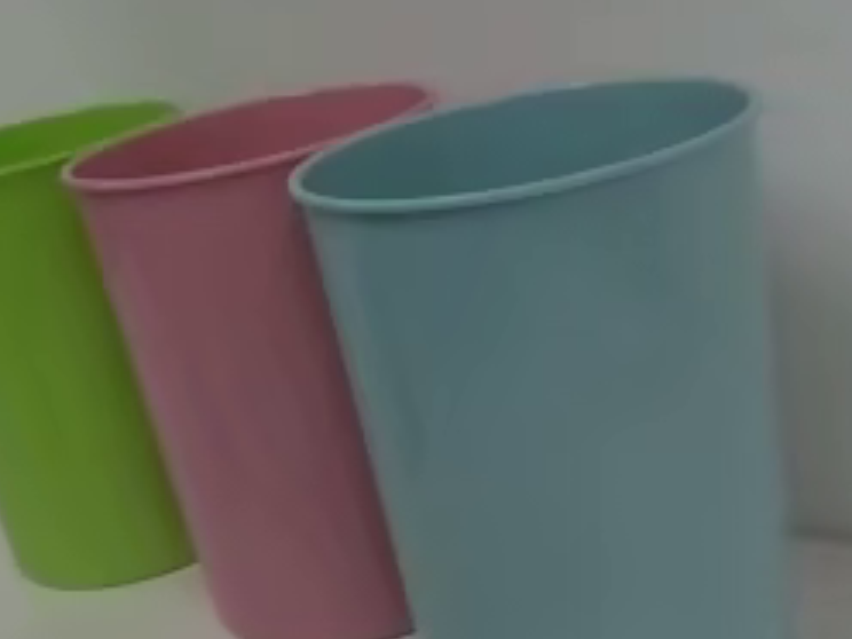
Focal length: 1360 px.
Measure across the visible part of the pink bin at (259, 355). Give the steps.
True span: about 25.2 cm
Edges: (226, 628), (250, 106)
Span in pixels = sqrt((250 - 226)^2 + (628 - 106)^2) = 523 px
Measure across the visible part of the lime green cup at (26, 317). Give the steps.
True span: about 25.6 cm
Edges: (19, 126), (37, 582)
Span in pixels = sqrt((37 - 19)^2 + (582 - 126)^2) = 456 px
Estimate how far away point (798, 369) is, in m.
0.59
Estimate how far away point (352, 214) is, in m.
0.42
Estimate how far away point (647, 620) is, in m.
0.46
